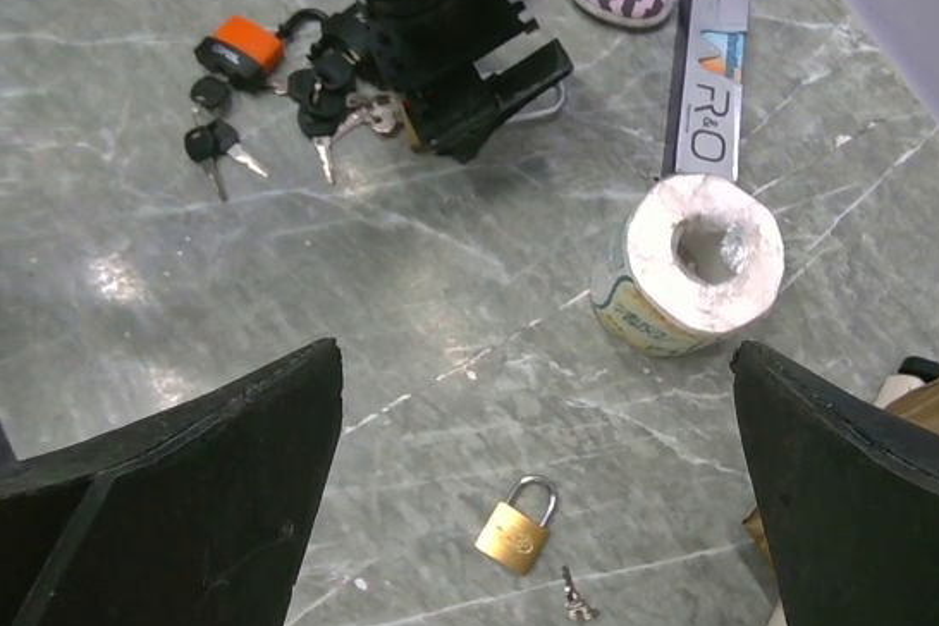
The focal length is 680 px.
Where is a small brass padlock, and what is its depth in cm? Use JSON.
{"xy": [516, 525], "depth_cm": 42.1}
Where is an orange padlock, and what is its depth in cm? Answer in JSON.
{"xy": [241, 45], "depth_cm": 46.6}
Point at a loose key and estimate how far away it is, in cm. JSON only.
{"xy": [578, 602], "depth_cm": 42.4}
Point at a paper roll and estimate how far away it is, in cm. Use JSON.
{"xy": [690, 269], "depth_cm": 40.8}
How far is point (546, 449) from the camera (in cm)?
44.7
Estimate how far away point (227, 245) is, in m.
0.45
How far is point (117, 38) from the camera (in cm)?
47.7
